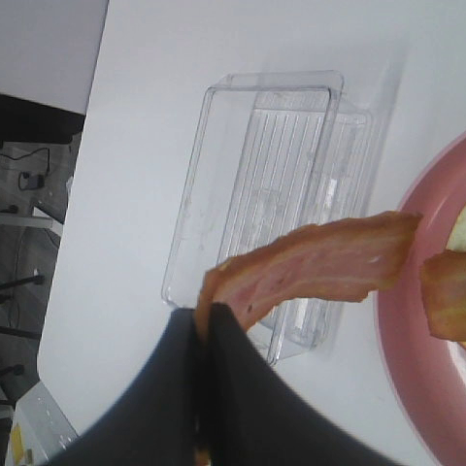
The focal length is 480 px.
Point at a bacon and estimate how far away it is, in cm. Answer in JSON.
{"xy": [460, 282], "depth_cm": 24.9}
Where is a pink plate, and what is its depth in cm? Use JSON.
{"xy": [449, 390], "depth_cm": 26.6}
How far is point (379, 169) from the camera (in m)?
0.329
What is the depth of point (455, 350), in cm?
26.8
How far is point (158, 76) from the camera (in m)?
0.564
